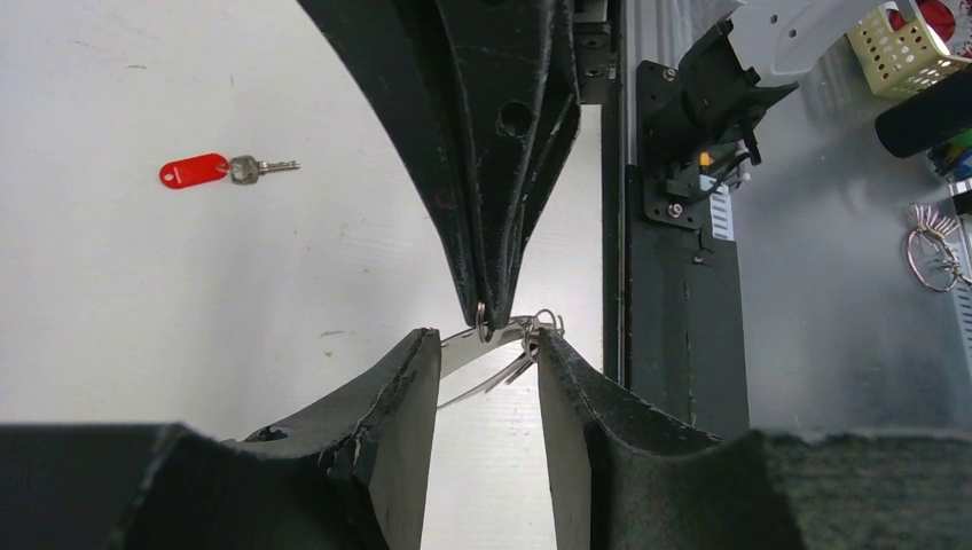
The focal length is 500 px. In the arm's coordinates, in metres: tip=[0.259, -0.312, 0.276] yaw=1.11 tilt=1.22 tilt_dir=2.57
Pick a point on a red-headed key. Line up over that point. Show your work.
Red-headed key: at (187, 172)
Spot straight below the gripper: (394, 406)
Offset right in the picture ≈ -0.170 m
Offset up in the picture ≈ 0.170 m
Picture right, in the arm's axes = (cos(yaw), sin(yaw)) = (cos(1.11), sin(1.11)) = (0.445, 0.896)
Picture up, in the arm's axes = (-sin(yaw), cos(yaw)) = (-0.896, 0.445)
Move = offset right · picture right + offset up · picture up = -0.170 · (0.445, 0.896) + 0.170 · (-0.896, 0.445) = (-0.228, -0.077) m
Target = tip + move = (0.259, -0.312) + (-0.228, -0.077) = (0.031, -0.389) m
Length of the move = √((-0.228)² + (-0.077)²) = 0.241 m
Lined up before moving (within 0.02 m)? 0.241 ≥ 0.02, so no
